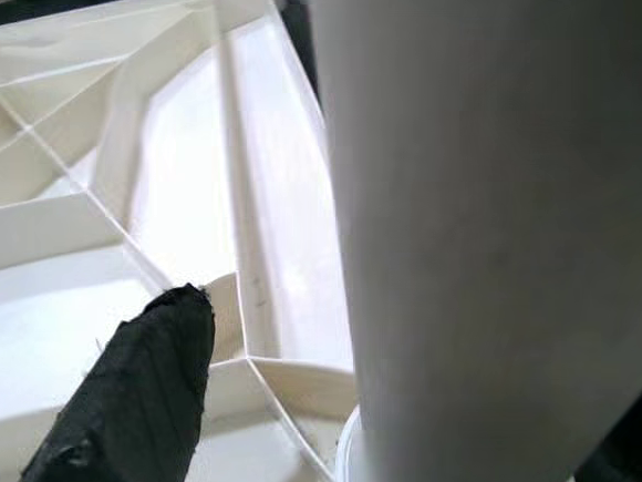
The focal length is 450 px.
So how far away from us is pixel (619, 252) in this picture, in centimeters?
6.1 cm

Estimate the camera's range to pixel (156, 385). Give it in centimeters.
7.3 cm

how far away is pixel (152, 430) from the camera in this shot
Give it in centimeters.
6.9 cm

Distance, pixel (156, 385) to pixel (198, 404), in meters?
0.012 m

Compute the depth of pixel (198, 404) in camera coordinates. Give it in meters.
0.081 m

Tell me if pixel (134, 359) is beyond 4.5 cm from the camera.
yes

